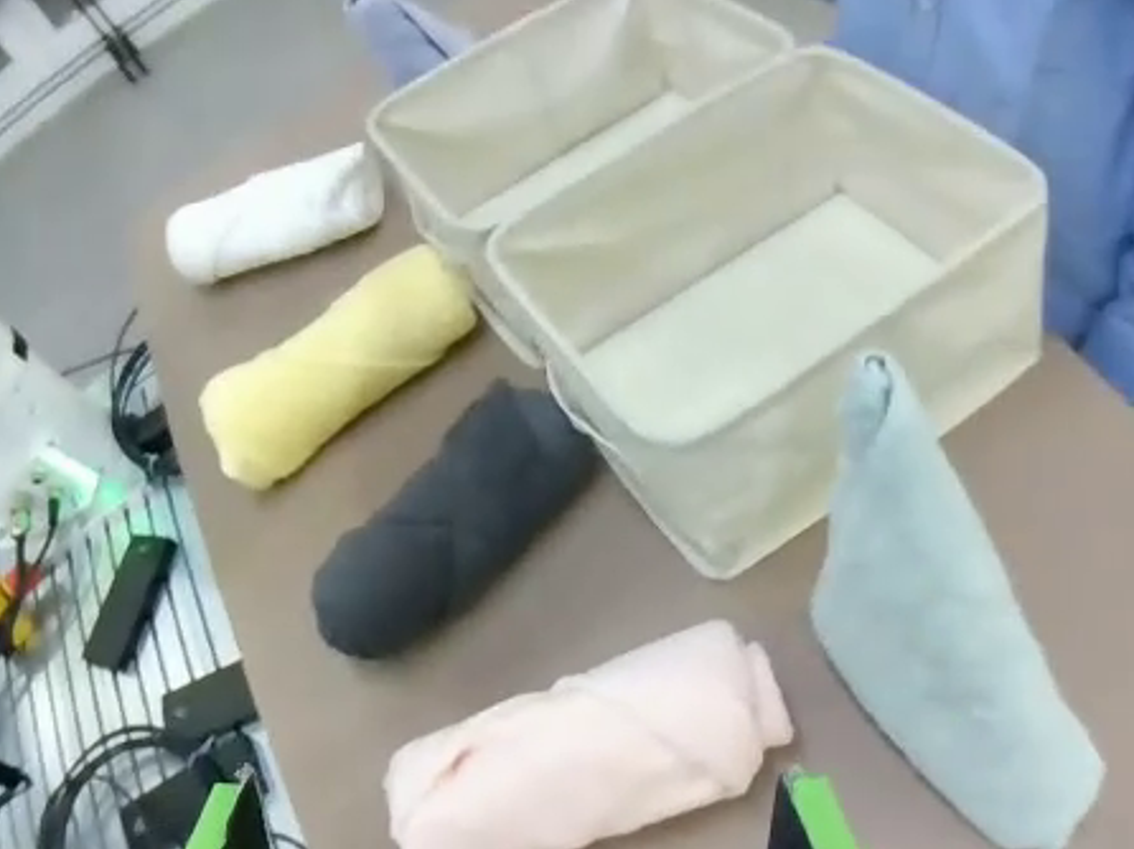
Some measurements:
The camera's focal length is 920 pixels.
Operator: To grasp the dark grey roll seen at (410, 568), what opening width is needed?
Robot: 8.2 centimetres
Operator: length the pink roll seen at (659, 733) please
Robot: 21.3 centimetres
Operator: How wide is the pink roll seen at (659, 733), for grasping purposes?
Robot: 8.3 centimetres
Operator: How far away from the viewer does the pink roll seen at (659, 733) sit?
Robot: 43.8 centimetres
